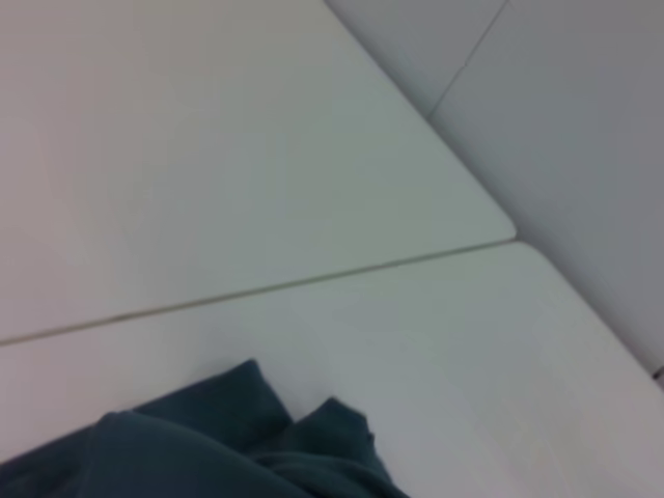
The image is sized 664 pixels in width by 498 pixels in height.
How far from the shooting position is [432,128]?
77.4cm

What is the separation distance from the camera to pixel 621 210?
62.6 centimetres

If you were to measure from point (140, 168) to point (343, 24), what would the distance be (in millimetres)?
477

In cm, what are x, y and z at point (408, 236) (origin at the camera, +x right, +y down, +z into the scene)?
(7.6, -1.6, 57.8)

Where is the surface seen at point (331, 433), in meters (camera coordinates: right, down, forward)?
(0.004, 0.104, 0.369)

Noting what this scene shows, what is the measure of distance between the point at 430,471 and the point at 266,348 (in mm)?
130

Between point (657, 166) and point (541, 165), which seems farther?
point (541, 165)

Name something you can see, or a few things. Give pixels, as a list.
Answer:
- shirt [187,446]

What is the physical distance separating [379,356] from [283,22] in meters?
0.474

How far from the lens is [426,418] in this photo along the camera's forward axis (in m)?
0.434

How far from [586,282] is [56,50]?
54.7 centimetres

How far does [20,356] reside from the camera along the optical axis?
330mm

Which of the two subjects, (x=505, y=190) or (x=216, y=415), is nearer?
(x=216, y=415)

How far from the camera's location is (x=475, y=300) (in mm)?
560

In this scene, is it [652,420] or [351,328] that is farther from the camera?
[652,420]

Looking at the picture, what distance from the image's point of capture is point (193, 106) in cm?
55.6

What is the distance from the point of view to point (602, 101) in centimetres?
61.9

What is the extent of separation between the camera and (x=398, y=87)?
803mm
